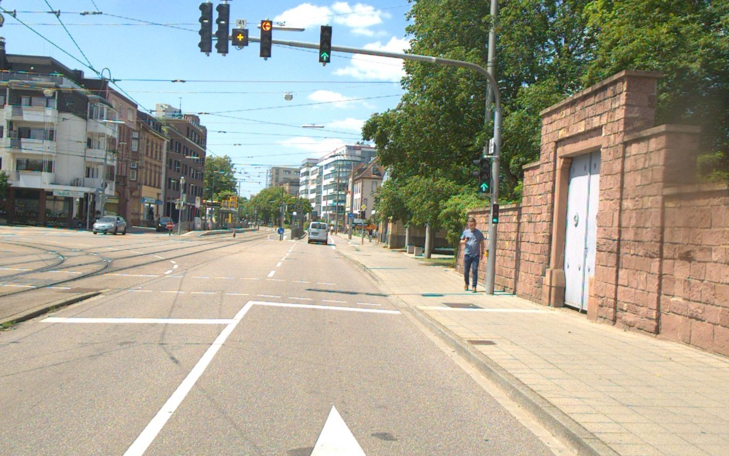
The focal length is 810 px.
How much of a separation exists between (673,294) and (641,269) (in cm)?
98

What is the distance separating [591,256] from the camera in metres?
15.1

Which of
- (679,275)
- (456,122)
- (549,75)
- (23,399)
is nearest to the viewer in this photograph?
(23,399)

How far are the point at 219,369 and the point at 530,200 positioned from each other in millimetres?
11907

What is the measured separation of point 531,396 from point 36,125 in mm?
74539

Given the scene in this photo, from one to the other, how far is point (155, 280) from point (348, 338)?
31.1 feet

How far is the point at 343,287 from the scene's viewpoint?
65.6 ft

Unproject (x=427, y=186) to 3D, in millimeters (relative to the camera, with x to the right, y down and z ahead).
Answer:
(3433, -2162, 44102)

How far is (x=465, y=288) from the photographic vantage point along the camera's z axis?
20.5 m

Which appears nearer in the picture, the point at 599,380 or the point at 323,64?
the point at 599,380

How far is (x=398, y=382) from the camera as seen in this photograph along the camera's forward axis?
25.8 feet

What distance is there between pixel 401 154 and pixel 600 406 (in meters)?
28.1

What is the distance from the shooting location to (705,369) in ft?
27.8

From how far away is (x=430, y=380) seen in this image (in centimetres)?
810

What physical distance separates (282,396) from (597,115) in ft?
30.0

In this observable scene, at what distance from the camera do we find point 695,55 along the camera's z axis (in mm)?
18075

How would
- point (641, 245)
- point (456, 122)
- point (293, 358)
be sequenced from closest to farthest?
point (293, 358), point (641, 245), point (456, 122)

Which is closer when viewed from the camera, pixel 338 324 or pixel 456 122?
pixel 338 324

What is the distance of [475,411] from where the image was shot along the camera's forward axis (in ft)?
22.2

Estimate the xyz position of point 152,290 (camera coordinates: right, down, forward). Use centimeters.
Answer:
(-437, 122, 1660)

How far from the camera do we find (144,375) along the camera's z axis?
7.66 meters

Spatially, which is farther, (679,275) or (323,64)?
(323,64)

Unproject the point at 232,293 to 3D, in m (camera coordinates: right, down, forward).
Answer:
(-2.68, 1.26, 16.36)
